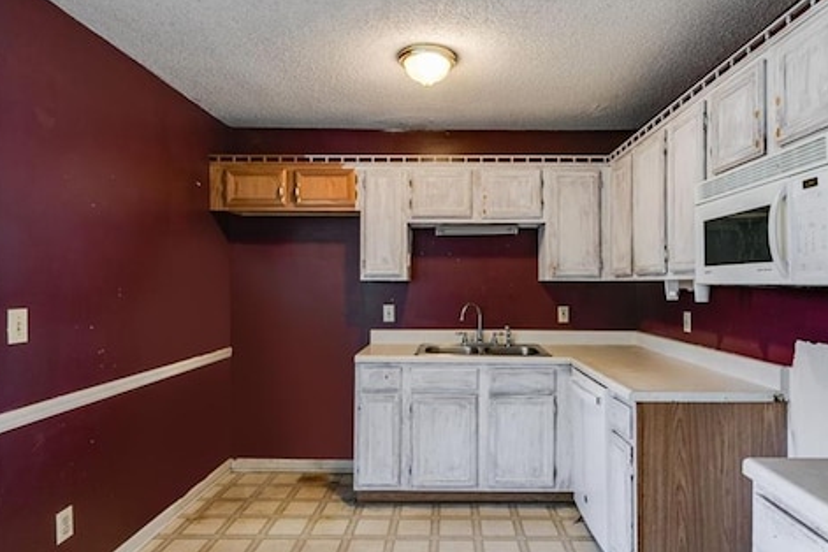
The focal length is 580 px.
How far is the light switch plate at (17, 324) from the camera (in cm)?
207.8
